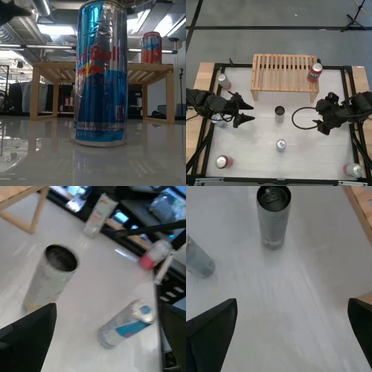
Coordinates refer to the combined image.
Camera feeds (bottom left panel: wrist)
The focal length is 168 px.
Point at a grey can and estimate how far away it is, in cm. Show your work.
Pixel: (51, 279)
Edge pixels: (34, 274), (63, 289)
Apparent size = √((63 - 34)² + (289 - 274)²) = 33 px
Real size ≈ 5.2 cm
Distance = focal length · real size / apparent size = 168 · 5.2 / 33 = 26.5 cm
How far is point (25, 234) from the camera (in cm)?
46.5
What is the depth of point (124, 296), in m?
0.52
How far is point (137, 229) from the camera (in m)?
0.67
